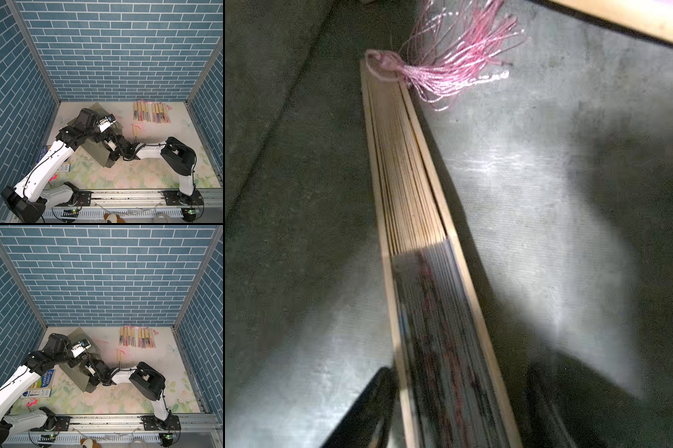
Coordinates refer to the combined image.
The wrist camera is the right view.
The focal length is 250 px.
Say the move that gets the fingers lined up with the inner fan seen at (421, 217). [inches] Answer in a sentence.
The horizontal and vertical correction to target the inner fan seen at (421, 217) is 0.5 inches to the left and 1.8 inches up.
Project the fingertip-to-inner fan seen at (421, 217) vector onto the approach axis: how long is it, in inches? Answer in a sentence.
In the gripper's forward direction, the gap from the tips to the inner fan seen at (421, 217) measures 1.3 inches.
